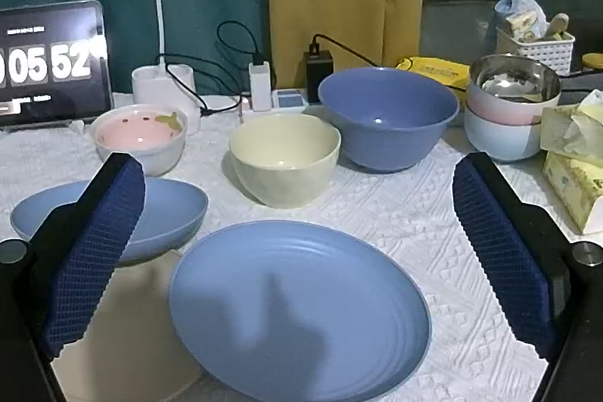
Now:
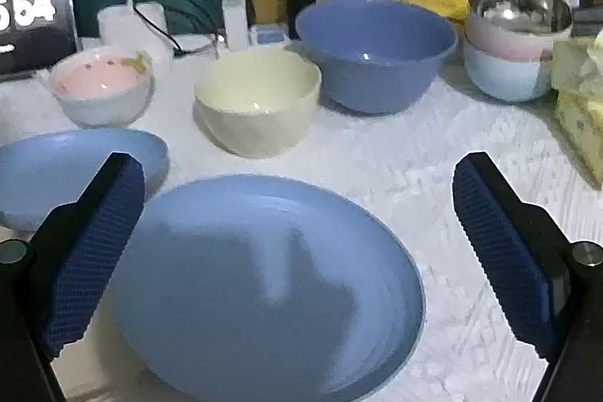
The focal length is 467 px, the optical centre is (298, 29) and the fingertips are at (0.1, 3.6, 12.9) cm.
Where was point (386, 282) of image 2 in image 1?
[397, 308]
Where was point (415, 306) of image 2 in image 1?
[422, 328]
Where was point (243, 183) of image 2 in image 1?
[270, 227]
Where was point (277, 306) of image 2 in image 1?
[302, 327]
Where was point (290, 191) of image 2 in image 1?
[312, 233]
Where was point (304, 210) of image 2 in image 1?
[324, 249]
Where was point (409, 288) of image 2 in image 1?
[417, 313]
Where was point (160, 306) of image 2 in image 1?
[202, 327]
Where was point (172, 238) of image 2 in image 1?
[213, 273]
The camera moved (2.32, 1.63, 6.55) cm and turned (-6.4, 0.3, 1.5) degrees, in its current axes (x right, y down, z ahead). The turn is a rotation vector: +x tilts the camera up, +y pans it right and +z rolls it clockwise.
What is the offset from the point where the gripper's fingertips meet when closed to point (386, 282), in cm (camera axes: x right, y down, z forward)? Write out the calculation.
In image 1: (397, 308)
Lens distortion: too large to triangulate
Estimated depth: about 27.5 cm
Right of the camera: about 5.9 cm
Down from the camera: about 17.0 cm
From the fingertips = (right, down, depth) - fingertips = (5.9, 17.0, 27.5) - (0.1, 3.6, 12.9) = (5.8, 13.4, 14.6) cm
Between the fingers? no
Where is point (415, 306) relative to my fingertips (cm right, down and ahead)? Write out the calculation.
In image 1: (422, 328)
Lens distortion: too large to triangulate
Estimated depth: about 24.5 cm
Right of the camera: about 7.3 cm
Down from the camera: about 17.1 cm
From the fingertips = (right, down, depth) - fingertips = (7.3, 17.1, 24.5) - (0.1, 3.6, 12.9) = (7.2, 13.5, 11.6) cm
Between the fingers? no
